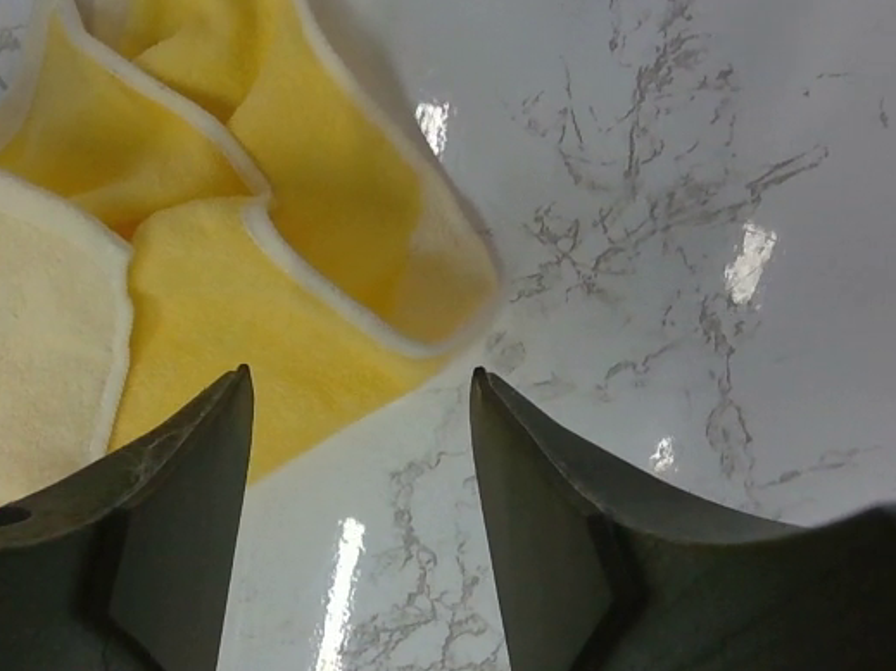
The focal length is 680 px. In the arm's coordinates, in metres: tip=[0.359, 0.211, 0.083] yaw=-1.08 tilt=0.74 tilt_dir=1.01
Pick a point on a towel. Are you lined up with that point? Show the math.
Towel: at (201, 242)
Going straight down, the gripper lands at: (450, 315)
Error right in the picture ≈ -0.062 m
Error up in the picture ≈ 0.025 m
Picture right, in the arm's axes = (cos(yaw), sin(yaw)) = (cos(-1.08), sin(-1.08)) = (0.471, -0.882)
Picture up, in the arm's axes = (-sin(yaw), cos(yaw)) = (0.882, 0.471)
Move = error right * picture right + error up * picture up = -0.062 * (0.471, -0.882) + 0.025 * (0.882, 0.471) = (-0.007, 0.066) m
Goal = tip + move = (0.359, 0.211) + (-0.007, 0.066) = (0.352, 0.277) m
Length of the move = sqrt((-0.007)^2 + 0.066^2) = 0.066 m
Lined up (within 0.02 m)? 0.066 >= 0.02, so no
